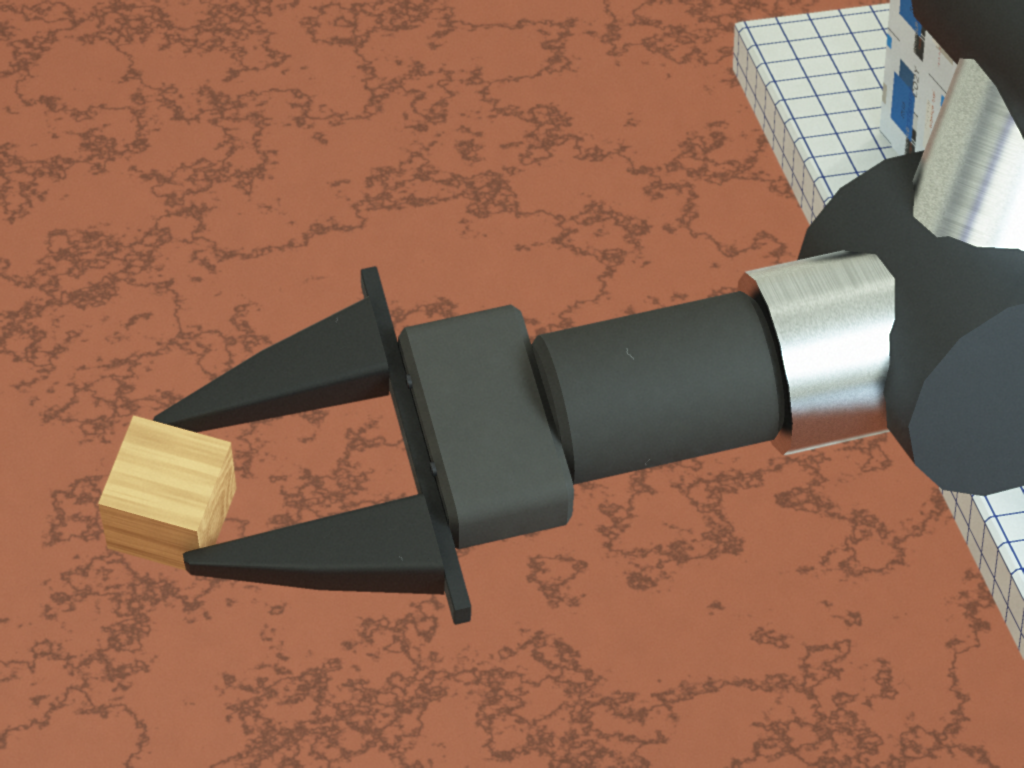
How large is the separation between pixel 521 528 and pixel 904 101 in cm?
45.1

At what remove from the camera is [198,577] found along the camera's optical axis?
2534 millimetres

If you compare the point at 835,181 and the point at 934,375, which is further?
the point at 835,181

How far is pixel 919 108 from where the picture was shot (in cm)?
145.7

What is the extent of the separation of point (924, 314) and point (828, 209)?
6.8 cm

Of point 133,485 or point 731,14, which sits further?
point 731,14

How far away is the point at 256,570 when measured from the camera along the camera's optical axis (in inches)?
42.29

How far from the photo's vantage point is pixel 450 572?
1.074 m

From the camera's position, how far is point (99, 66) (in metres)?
3.086

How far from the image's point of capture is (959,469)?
3.632 ft

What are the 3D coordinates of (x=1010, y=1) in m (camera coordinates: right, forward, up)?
(0.164, 1.081, 0.126)

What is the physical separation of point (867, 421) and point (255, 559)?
0.694ft

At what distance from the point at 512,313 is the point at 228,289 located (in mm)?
1725

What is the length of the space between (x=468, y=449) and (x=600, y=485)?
1534 millimetres

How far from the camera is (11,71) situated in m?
3.080

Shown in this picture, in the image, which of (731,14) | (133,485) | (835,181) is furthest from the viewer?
(731,14)

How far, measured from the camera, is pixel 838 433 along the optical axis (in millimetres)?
1108

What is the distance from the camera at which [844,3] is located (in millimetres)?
3165

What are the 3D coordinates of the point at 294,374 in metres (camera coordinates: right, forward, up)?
(-0.073, 1.104, 0.003)

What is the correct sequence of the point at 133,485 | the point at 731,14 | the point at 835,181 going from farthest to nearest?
the point at 731,14 → the point at 835,181 → the point at 133,485

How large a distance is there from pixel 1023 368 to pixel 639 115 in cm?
194.6

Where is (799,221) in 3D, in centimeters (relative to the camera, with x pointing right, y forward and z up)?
(25.4, 289.1, 14.3)

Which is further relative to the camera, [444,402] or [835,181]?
[835,181]
